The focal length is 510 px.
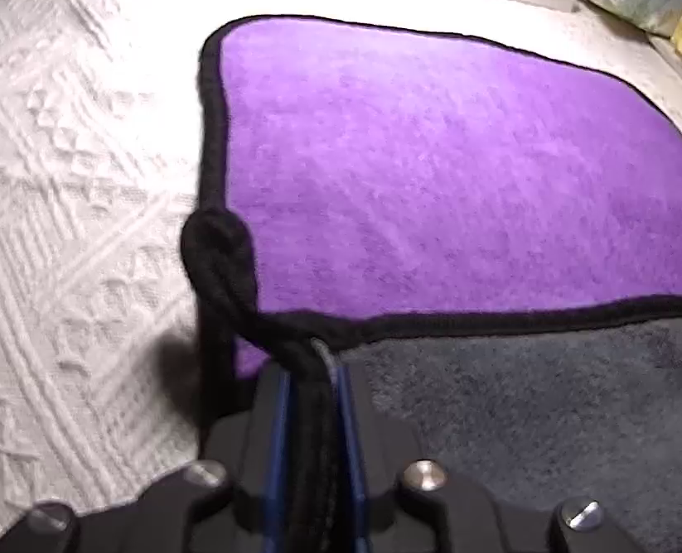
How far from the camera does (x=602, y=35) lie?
37.9cm

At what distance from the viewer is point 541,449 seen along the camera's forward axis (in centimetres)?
12.7

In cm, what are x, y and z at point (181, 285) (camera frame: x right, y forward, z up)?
(-4.7, 14.6, -0.3)

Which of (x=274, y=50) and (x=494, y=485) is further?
(x=274, y=50)

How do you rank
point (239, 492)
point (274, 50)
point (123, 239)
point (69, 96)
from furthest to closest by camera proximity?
1. point (274, 50)
2. point (69, 96)
3. point (123, 239)
4. point (239, 492)

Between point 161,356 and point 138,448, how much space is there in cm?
2.7

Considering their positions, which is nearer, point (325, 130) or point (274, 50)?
point (325, 130)

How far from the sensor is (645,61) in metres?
0.369

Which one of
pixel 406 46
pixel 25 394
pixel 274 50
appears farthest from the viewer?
pixel 406 46

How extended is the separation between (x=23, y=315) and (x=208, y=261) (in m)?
0.058

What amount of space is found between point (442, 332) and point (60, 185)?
135 mm

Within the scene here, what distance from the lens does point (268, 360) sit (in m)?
0.118

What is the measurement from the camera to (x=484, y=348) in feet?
0.464

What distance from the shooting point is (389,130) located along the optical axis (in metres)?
0.206

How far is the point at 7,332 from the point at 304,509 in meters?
0.096

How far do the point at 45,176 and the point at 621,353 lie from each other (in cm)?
20.9

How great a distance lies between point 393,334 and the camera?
0.138 metres

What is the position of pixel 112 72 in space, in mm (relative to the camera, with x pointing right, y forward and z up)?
(-102, 198, 91)

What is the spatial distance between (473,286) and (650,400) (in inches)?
2.91

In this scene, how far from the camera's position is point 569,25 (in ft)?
1.205

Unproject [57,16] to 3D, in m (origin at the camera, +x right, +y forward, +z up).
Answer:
(-0.152, 0.217, 0.140)

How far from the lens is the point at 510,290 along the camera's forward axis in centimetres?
16.6

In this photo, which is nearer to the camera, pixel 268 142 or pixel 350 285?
pixel 350 285
